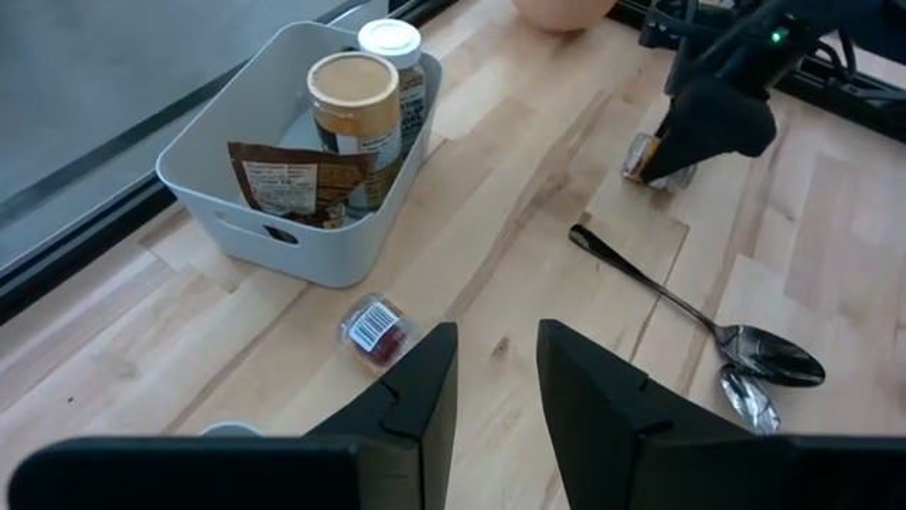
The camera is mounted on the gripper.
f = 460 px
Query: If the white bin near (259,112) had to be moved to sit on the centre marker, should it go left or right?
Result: right
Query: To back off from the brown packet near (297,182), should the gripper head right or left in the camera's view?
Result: right
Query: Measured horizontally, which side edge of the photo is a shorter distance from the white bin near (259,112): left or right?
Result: left
